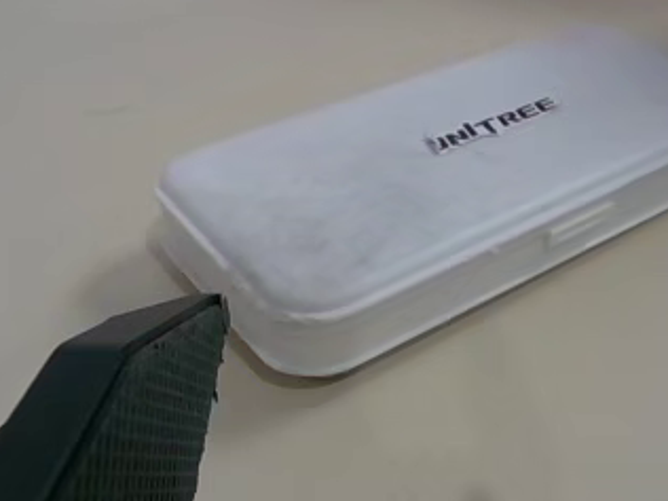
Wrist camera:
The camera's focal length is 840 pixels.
Let me know the depth of the spot at (512, 444). Tell me briefly. Answer: 19.6 centimeters.
How far from the camera would you say the spot at (485, 457) is? Answer in a sentence. Answer: The spot at (485, 457) sits about 19.4 centimeters away.
Guess how far the spot at (106, 423) is from the lens. Tell me briefly. Answer: Close to 7.1 centimeters.
Give me the range from the camera to the spot at (396, 227). Answer in a sentence. Answer: I'd say 21.2 centimeters.
